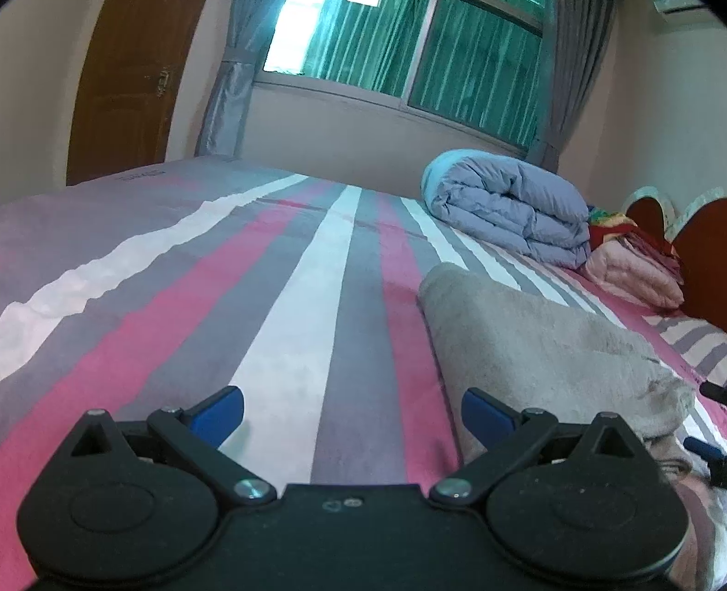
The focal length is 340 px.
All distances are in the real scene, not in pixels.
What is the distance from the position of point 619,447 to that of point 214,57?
6.566 ft

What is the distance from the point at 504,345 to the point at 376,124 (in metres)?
1.639

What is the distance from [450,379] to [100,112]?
89.54 inches

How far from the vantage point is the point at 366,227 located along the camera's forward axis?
621mm

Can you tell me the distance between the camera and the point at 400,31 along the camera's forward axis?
154.0 cm

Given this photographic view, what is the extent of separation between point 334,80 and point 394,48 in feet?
1.322

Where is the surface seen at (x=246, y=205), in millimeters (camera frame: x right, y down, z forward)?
(-207, -161, 571)

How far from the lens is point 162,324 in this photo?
0.214 m

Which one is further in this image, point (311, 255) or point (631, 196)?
point (631, 196)

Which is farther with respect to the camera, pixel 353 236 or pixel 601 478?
pixel 353 236

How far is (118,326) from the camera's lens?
193 millimetres

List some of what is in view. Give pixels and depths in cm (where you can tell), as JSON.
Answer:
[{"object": "rolled blue-grey duvet", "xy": [504, 204], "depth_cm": 89.7}, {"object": "brown door", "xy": [127, 84], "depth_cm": 130.6}, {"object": "grey fleece pants", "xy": [537, 337]}, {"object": "striped bedsheet", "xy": [288, 319], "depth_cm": 26.8}, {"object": "wooden headboard", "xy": [702, 254]}]

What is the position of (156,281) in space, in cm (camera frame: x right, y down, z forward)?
(-18.2, -1.4, 26.2)

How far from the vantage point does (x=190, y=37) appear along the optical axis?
125.9 cm

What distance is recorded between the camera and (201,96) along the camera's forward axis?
142.8 centimetres

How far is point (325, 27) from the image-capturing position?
4.949ft

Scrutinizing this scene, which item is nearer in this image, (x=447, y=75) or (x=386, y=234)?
(x=386, y=234)

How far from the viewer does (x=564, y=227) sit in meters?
0.905
